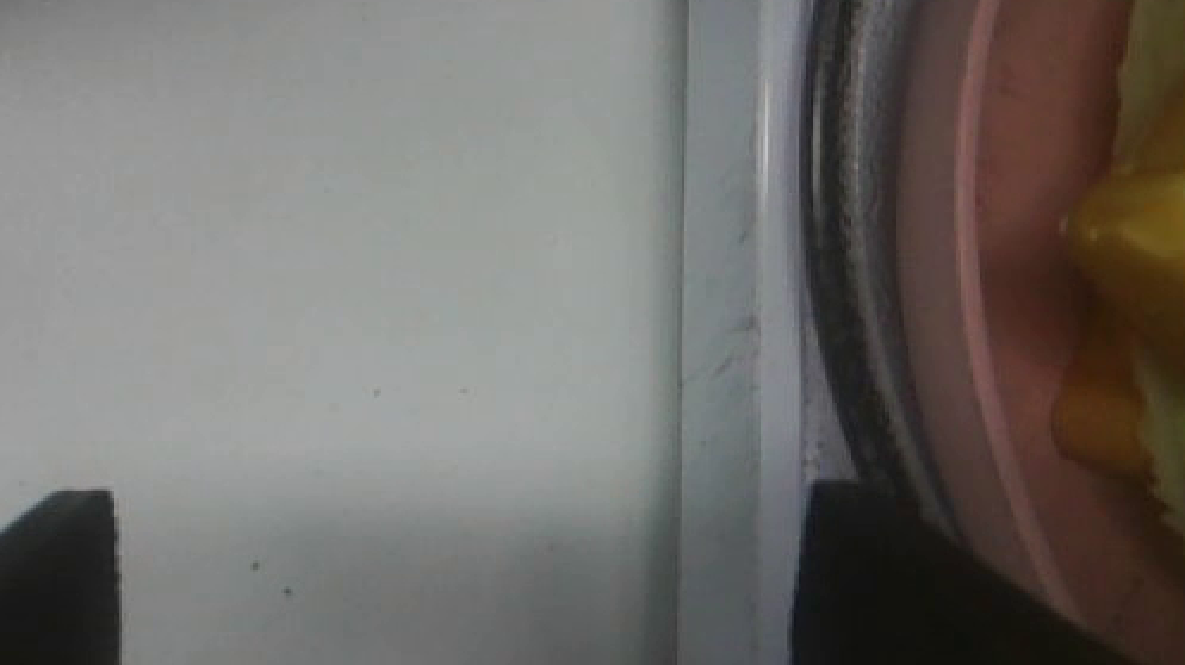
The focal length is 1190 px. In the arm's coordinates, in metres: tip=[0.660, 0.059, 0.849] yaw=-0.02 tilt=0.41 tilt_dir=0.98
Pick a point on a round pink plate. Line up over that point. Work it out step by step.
Round pink plate: at (993, 210)
Spot straight below the gripper: (311, 410)
Error right in the picture ≈ 0.109 m
Error up in the picture ≈ 0.039 m
Picture right, in the arm's axes = (cos(yaw), sin(yaw)) = (cos(-0.02), sin(-0.02)) = (1.000, -0.020)
Picture up, in the arm's axes = (-sin(yaw), cos(yaw)) = (0.020, 1.000)
Move = error right × picture right + error up × picture up = 0.109 × (1.000, -0.020) + 0.039 × (0.020, 1.000) = (0.110, 0.037) m
Target = tip + move = (0.660, 0.059) + (0.110, 0.037) = (0.770, 0.096) m
Distance to move = √(0.110² + 0.037²) = 0.116 m
Already lined up (within 0.02 m)? 0.116 ≥ 0.02, so no
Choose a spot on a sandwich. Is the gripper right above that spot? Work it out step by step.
Sandwich: at (1155, 249)
Spot straight below the gripper: (311, 410)
Error right in the picture ≈ 0.099 m
Error up in the picture ≈ 0.033 m
Picture right, in the arm's axes = (cos(yaw), sin(yaw)) = (cos(-0.02), sin(-0.02)) = (1.000, -0.020)
Picture up, in the arm's axes = (-sin(yaw), cos(yaw)) = (0.020, 1.000)
Move = error right × picture right + error up × picture up = 0.099 × (1.000, -0.020) + 0.033 × (0.020, 1.000) = (0.100, 0.031) m
Target = tip + move = (0.660, 0.059) + (0.100, 0.031) = (0.760, 0.090) m
Distance to move = √(0.100² + 0.031²) = 0.105 m
Lined up (within 0.02 m)? 0.105 ≥ 0.02, so no
